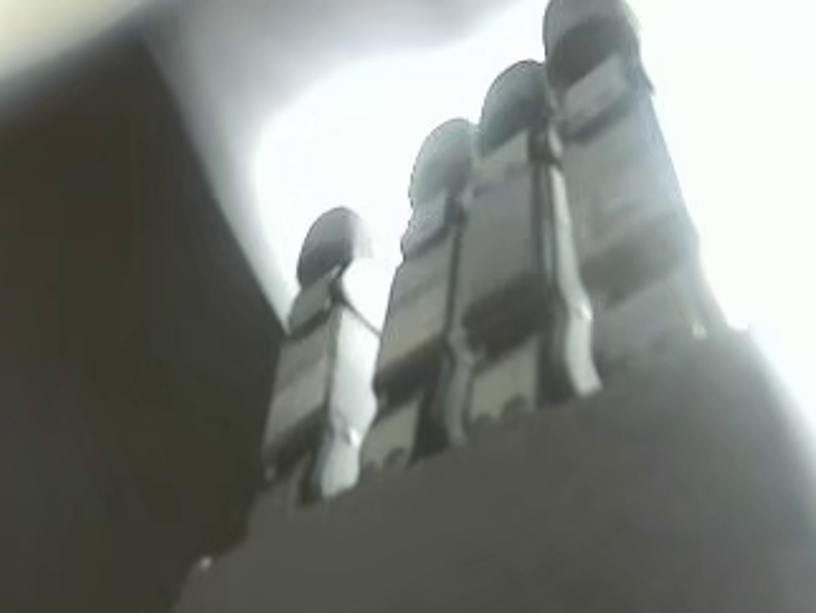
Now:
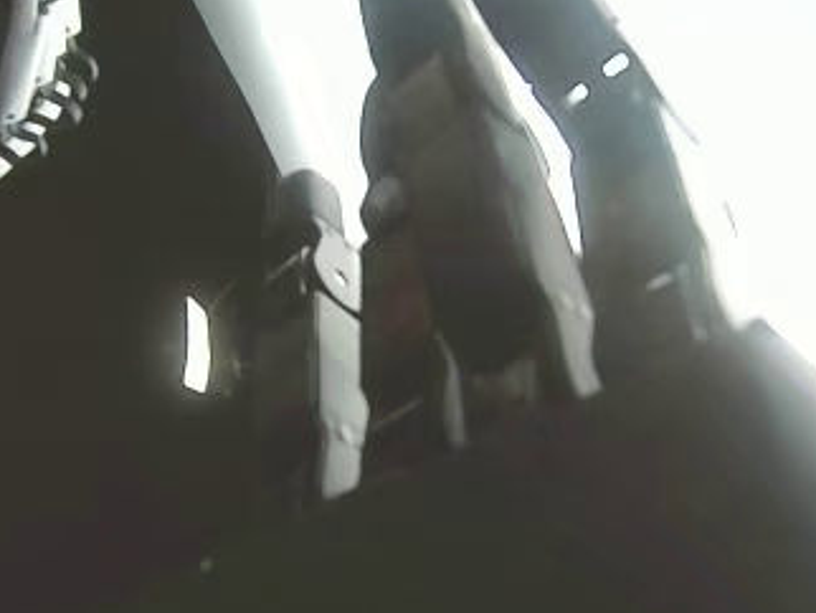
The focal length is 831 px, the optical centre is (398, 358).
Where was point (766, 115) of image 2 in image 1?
out of view
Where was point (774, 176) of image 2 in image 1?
out of view
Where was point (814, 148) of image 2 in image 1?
out of view
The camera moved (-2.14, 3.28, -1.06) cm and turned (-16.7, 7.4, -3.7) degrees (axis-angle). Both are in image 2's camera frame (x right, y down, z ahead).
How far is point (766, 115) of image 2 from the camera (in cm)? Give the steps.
Match in image 1: out of view, so can't triangulate
Estimated depth ≈ 40.8 cm
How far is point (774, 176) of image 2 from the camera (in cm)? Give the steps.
Match in image 1: out of view, so can't triangulate
Estimated depth ≈ 42.3 cm
